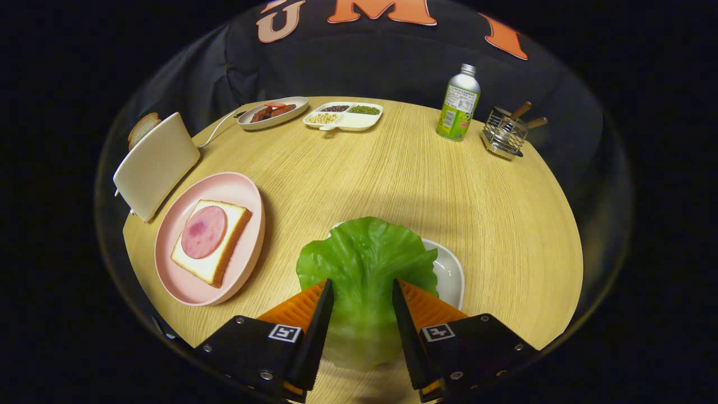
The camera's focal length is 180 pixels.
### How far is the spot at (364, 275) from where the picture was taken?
Close to 13.8 cm.

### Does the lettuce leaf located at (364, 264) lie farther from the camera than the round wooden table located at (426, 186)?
No

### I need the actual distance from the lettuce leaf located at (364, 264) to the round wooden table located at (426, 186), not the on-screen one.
Just about 15.9 cm.

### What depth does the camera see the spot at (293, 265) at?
Roughly 17.4 cm.

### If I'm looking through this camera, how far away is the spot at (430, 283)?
Looks like 13.6 cm.

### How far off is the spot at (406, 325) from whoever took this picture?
It's about 7.9 cm away.

